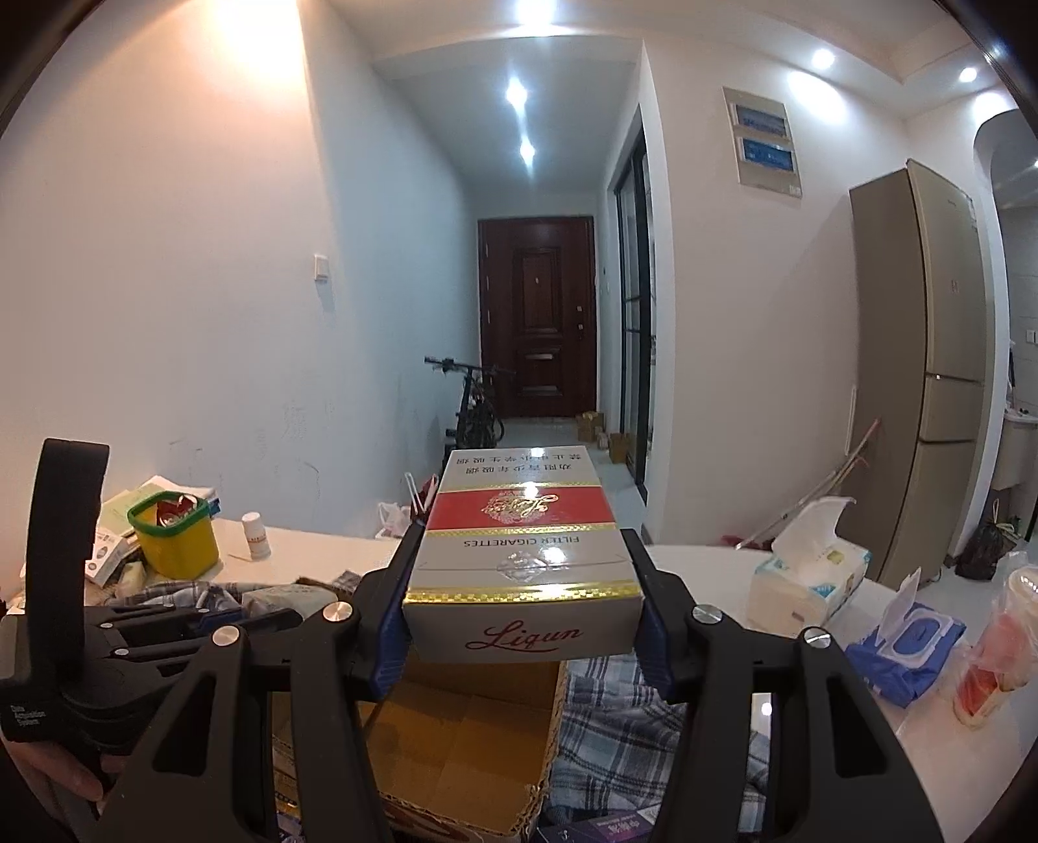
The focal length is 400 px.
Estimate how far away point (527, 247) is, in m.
3.78
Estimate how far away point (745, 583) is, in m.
0.39
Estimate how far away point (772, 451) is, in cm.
143.0
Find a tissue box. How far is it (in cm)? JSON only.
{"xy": [812, 572], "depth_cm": 28.4}
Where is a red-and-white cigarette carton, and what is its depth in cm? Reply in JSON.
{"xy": [524, 572], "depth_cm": 9.3}
